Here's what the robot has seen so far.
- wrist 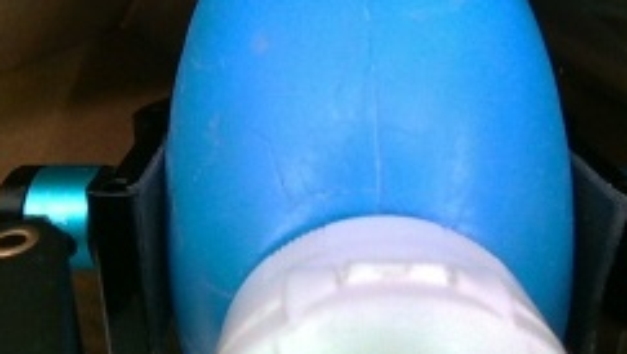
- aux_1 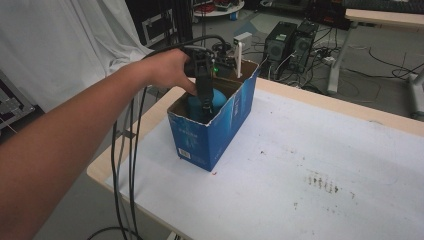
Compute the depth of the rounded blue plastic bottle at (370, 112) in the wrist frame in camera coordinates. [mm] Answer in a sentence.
I'd estimate 73 mm.
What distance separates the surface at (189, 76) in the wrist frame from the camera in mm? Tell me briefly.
Roughly 85 mm from the viewpoint.
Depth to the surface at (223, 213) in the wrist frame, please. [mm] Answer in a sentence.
It's 77 mm away.
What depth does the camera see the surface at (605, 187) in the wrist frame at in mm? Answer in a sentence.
The surface at (605, 187) in the wrist frame sits about 83 mm away.
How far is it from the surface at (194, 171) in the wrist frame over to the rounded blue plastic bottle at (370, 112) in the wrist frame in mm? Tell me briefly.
Estimated: 27 mm.
